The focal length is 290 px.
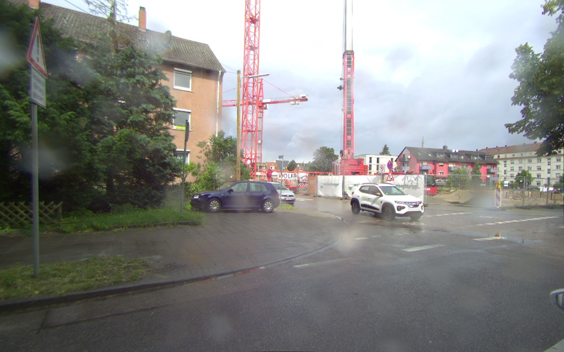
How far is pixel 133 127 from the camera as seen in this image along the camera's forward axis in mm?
10998

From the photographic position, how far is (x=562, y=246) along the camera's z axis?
6.92 m

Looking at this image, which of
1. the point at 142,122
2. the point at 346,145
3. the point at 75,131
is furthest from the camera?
the point at 346,145

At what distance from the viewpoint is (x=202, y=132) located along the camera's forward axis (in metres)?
21.5

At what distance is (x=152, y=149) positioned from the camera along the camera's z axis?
1031 centimetres

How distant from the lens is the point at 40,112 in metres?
7.40

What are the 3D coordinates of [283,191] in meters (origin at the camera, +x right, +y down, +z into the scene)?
(-0.03, 0.85, 18.47)

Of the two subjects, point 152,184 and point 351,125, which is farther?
point 351,125

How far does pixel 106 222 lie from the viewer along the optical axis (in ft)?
25.2

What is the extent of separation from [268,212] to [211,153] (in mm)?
10962

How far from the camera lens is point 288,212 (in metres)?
13.0

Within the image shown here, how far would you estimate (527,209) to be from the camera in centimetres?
1616

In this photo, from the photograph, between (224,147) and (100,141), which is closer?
(100,141)

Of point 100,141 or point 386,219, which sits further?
point 386,219

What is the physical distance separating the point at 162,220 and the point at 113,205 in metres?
3.04

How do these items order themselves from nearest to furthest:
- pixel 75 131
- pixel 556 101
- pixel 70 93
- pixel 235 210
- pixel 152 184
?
pixel 75 131, pixel 70 93, pixel 152 184, pixel 235 210, pixel 556 101

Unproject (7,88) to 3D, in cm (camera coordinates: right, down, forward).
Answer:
(-748, -234, 782)

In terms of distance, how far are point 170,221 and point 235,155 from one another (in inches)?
466

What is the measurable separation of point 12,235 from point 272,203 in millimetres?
8999

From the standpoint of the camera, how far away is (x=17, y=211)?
673cm

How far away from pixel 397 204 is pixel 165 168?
923 cm

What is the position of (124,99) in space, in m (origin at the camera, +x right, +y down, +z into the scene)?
(-6.04, -2.88, 10.98)

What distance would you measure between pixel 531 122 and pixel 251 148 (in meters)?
37.2
